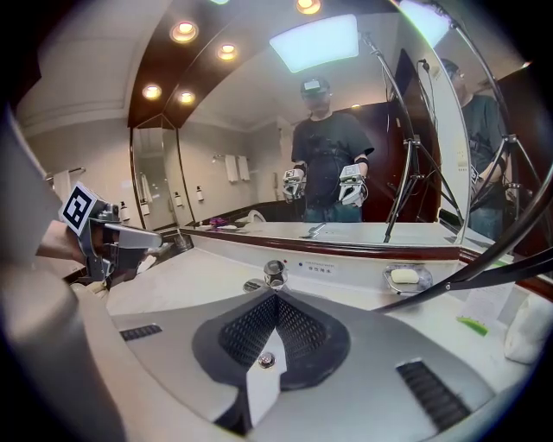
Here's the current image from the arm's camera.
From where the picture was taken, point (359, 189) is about 49 cm away.
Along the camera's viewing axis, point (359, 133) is 62 cm out.
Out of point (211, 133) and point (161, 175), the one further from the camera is point (211, 133).
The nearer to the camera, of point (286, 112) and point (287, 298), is point (287, 298).
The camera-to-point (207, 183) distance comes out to 143 cm.
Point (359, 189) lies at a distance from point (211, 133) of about 184 cm.
